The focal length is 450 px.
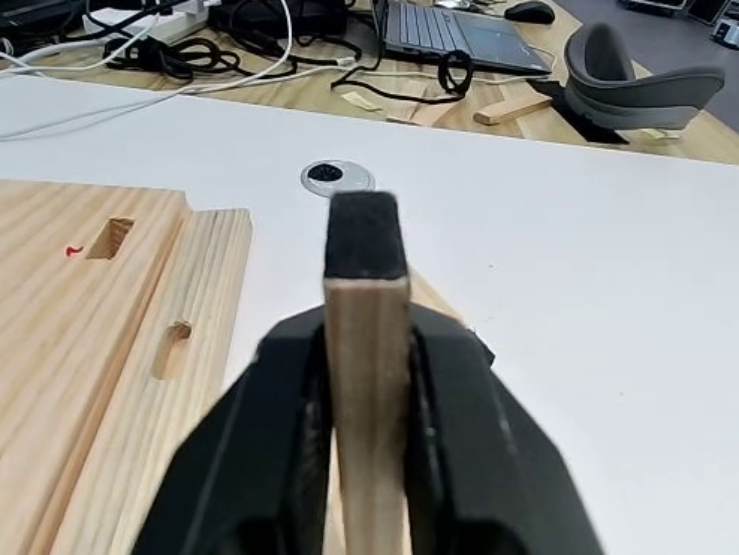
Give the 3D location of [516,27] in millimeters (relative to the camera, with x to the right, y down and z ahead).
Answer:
(297, -503, 930)

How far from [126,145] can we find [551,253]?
0.323 meters

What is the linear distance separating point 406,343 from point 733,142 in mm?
633

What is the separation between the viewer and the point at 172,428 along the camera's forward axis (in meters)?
0.164

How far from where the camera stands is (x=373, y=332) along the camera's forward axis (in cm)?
7.2

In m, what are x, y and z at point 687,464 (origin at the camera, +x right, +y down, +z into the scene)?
(0.137, 0.081, 0.196)

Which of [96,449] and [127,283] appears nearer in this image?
[96,449]

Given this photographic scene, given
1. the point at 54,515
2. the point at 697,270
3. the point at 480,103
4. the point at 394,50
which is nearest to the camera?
the point at 54,515

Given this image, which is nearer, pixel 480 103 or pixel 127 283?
pixel 127 283

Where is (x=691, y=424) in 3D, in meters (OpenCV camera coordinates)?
(0.151, 0.069, 0.213)

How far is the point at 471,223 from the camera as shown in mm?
324

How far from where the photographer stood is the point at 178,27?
58.5 cm

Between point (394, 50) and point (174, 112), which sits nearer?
point (174, 112)

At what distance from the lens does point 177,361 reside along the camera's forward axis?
0.190 m

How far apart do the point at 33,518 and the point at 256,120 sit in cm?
35.2

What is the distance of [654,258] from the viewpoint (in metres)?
0.315

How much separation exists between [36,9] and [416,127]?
49.4 cm

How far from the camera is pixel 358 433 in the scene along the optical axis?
0.081m

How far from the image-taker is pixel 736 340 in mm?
260

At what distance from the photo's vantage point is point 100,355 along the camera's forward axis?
0.580ft

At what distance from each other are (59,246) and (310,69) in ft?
1.403

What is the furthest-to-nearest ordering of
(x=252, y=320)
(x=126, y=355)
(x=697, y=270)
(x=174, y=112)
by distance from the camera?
(x=174, y=112) > (x=697, y=270) > (x=252, y=320) > (x=126, y=355)
